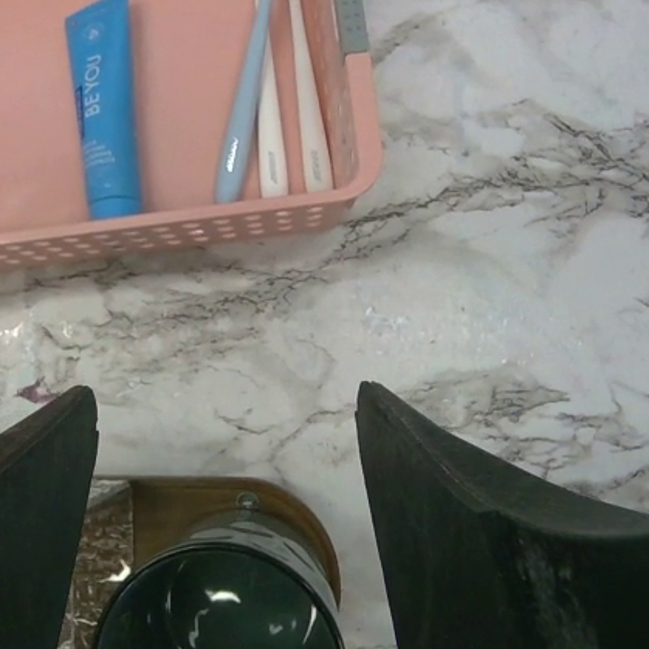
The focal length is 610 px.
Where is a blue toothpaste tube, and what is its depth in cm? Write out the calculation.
Pixel: (98, 30)
Edges: (77, 107), (134, 102)
Span in the image = sqrt((134 - 77)**2 + (107 - 102)**2) = 57 px
True span ~ 3.2 cm
Distance from the camera = focal length * true span / span in the image = 610 * 3.2 / 57 = 34.2 cm
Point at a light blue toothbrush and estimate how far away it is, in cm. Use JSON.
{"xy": [236, 152], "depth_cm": 33.2}
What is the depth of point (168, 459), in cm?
33.2
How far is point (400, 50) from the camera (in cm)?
34.8
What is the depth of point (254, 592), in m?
0.28
